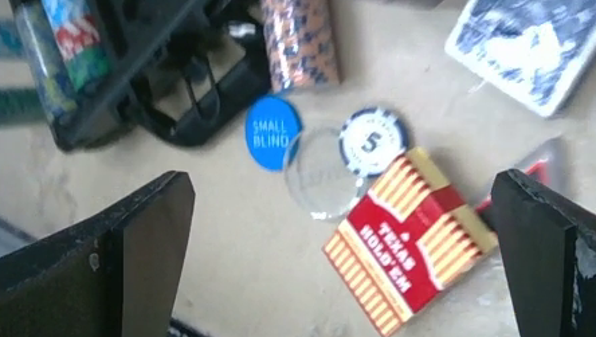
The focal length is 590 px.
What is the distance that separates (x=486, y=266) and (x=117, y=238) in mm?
244

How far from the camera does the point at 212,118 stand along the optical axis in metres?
0.405

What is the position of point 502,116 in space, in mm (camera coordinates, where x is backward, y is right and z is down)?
(-289, 105, -27)

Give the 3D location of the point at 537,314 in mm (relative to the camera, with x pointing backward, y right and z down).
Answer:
(-115, 48, 29)

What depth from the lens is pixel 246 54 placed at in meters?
0.375

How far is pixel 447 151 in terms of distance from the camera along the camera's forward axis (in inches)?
12.31

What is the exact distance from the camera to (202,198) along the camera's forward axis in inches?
18.22

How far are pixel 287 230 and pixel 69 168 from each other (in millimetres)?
300

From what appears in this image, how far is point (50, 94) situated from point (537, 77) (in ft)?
1.219

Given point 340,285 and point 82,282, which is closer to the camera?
point 82,282

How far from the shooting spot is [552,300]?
10.5 centimetres

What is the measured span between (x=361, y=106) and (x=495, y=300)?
13.2 centimetres

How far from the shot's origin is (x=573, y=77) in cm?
24.5

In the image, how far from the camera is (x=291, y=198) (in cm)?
39.2

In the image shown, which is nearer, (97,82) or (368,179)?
(368,179)

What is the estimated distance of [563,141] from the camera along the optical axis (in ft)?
0.886

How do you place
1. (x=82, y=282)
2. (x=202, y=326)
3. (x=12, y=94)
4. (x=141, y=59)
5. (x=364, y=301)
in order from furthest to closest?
(x=12, y=94), (x=202, y=326), (x=141, y=59), (x=364, y=301), (x=82, y=282)

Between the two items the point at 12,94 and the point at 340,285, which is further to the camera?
the point at 12,94

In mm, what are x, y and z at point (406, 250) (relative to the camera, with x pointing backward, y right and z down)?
(-307, 57, 43)

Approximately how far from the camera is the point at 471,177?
0.305 m

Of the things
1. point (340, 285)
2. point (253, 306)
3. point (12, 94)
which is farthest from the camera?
point (12, 94)

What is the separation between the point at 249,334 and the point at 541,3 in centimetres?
31.2

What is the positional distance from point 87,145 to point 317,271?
23.2 cm
